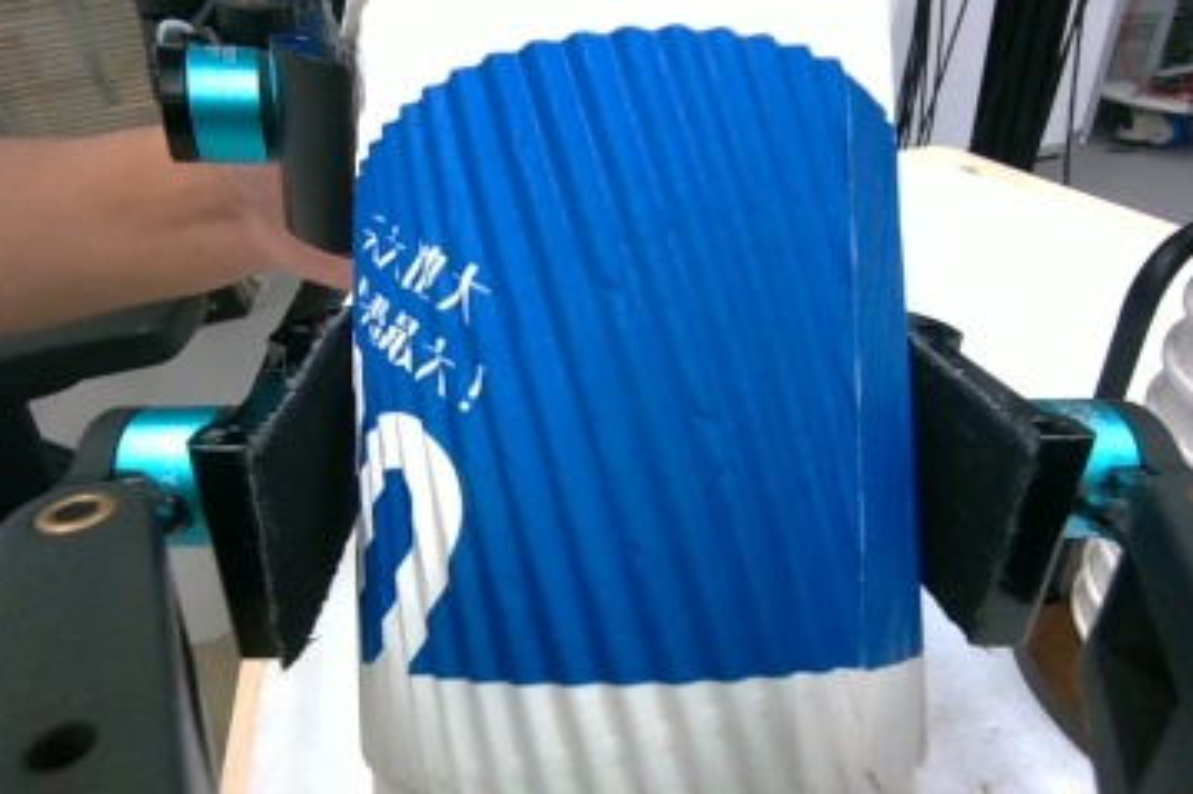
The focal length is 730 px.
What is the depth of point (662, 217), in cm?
6.8
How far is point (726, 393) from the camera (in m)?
0.068
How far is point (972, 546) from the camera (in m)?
0.081
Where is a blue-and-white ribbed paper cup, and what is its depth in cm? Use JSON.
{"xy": [639, 602], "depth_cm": 6.7}
